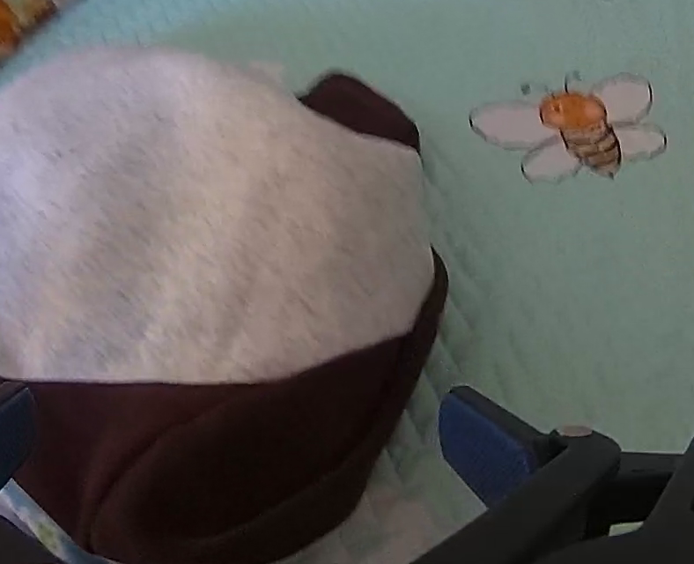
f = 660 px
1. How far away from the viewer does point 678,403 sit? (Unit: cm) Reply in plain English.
The z-distance from the camera to point 678,403 is 28.9 centimetres.
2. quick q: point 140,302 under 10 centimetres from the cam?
no
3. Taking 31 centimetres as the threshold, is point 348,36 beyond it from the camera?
yes
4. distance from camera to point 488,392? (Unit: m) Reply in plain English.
Point 488,392 is at a depth of 0.302 metres.
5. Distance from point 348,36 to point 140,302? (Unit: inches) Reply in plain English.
Point 140,302 and point 348,36 are 12.8 inches apart.
